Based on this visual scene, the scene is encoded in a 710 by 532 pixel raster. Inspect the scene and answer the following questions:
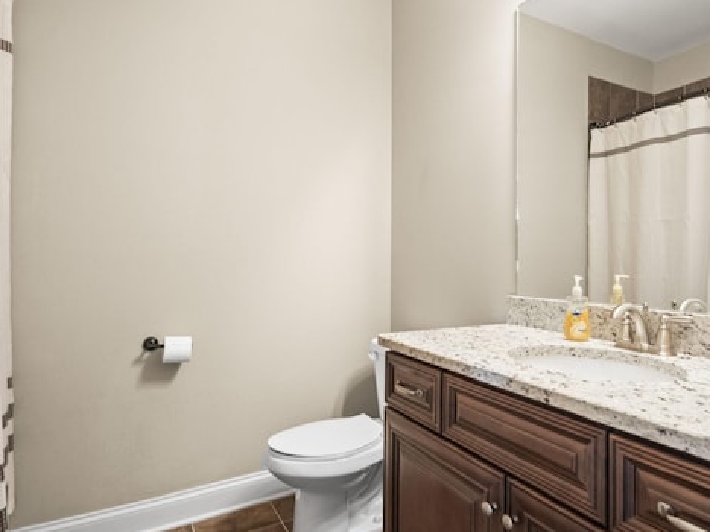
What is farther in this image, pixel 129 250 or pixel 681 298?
pixel 129 250

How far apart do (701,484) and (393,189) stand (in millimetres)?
2017

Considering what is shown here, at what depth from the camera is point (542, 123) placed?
1541mm

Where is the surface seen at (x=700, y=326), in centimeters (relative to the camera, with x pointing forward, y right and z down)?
(104, 89, 15)

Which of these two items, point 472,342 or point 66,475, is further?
point 66,475

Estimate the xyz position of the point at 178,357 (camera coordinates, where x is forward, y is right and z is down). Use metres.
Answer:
(1.94, -0.71, 0.38)

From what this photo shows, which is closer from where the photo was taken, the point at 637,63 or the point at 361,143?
the point at 637,63

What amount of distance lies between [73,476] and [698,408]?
2132mm

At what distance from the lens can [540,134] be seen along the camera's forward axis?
5.08 feet

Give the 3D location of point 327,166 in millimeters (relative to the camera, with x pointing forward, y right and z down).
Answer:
(2287, -127, -512)

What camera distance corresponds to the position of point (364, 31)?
237cm

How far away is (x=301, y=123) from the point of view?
87.5 inches

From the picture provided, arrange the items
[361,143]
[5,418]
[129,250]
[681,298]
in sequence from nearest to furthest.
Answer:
[681,298]
[5,418]
[129,250]
[361,143]

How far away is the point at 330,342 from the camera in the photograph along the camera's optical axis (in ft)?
7.67

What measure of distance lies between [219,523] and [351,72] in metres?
2.23

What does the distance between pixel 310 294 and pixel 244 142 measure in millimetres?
790

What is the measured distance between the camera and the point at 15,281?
180 cm

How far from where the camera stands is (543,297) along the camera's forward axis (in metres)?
1.54

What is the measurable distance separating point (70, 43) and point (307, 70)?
0.95m

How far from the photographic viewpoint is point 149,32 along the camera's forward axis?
6.40ft

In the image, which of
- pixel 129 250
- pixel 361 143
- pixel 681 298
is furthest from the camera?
pixel 361 143

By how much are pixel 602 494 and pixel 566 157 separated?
113cm

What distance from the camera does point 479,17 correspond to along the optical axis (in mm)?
1797
